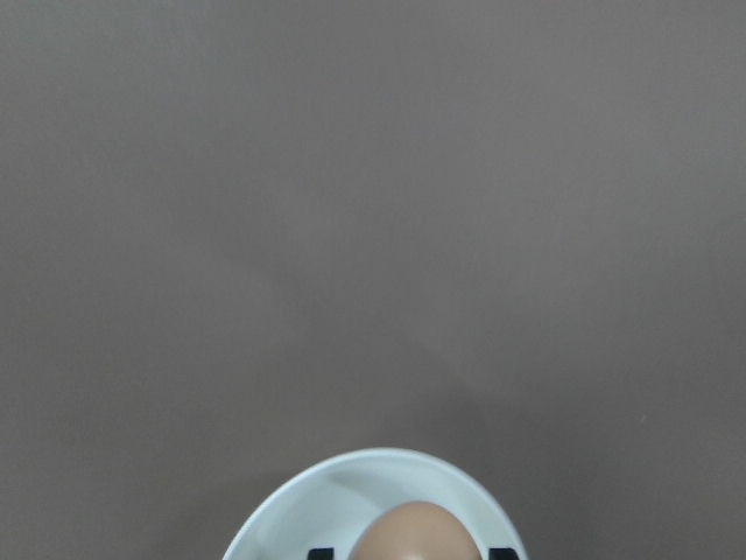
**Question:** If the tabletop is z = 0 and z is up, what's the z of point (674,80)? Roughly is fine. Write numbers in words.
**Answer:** zero centimetres

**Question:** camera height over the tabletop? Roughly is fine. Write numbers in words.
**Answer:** twenty-four centimetres

